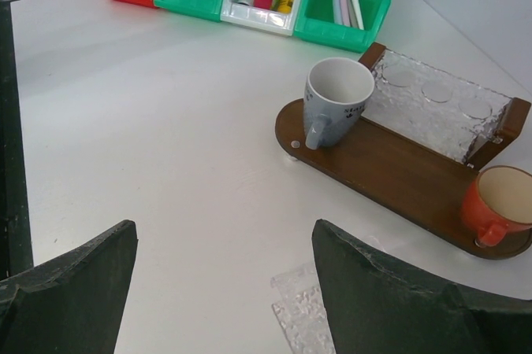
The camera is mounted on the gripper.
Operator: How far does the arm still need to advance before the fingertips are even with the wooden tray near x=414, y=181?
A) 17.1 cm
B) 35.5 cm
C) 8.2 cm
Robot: A)
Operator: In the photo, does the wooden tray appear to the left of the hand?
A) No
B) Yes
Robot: A)
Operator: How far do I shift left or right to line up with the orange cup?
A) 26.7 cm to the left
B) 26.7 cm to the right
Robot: B)
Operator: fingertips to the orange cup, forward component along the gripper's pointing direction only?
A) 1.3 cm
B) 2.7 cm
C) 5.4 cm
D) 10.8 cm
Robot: D)
